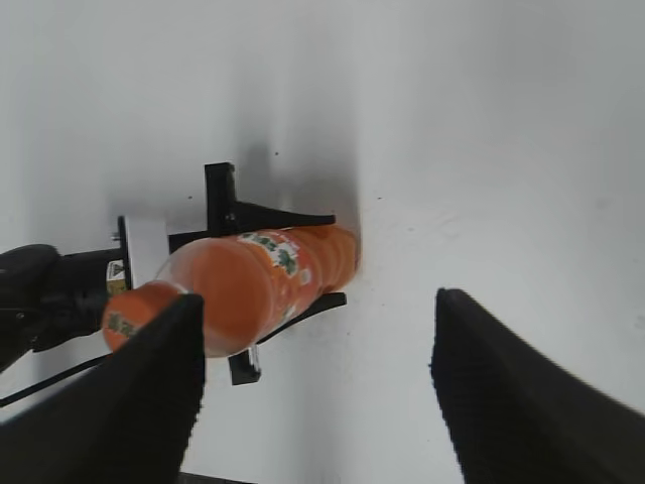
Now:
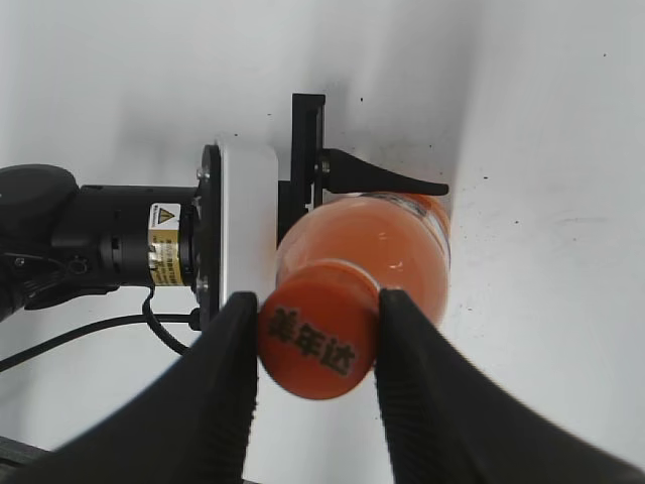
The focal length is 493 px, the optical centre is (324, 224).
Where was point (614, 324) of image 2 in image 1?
[502, 302]
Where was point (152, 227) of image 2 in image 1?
[109, 279]
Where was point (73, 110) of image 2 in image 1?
[72, 197]
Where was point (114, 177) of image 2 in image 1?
[108, 244]
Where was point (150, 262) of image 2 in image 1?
hidden
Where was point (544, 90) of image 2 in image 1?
[409, 122]
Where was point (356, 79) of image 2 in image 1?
[270, 137]
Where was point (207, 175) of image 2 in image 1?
[118, 237]
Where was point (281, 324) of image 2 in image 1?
[112, 322]
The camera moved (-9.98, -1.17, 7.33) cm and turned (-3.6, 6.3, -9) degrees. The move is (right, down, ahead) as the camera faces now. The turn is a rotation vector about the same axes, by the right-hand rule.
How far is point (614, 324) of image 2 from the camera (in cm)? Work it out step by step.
In image 1: (502, 302)
Lens distortion: small
With the camera's turn undone = (502, 302) rotated by (3.6, -6.3, 9) degrees = (430, 290)
Disparity in x = 430 − 614 = -184 px
Pixels from centre = 430 − 324 = 106 px
Depth = (focal length × move right − pixels from centre × move ahead) / disparity = (493 × (-9.98) − 106 × 7.33) / (-184) = (-4920.14 − 776.98) / (-184) = -5697.12 / (-184) = 31.0 cm
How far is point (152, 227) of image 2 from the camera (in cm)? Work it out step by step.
In image 1: (109, 279)
Lens distortion: small
With the camera's turn undone = (109, 279) rotated by (3.6, -6.3, 9) degrees = (38, 210)
Disparity in x = 38 − 152 = -114 px
Pixels from centre = 38 − 324 = -286 px
Depth = (focal length × move right − pixels from centre × move ahead) / disparity = (493 × (-9.98) − (-286) × 7.33) / (-114) = (-4920.14 − (-2096.38)) / (-114) = -2823.76 / (-114) = 24.8 cm
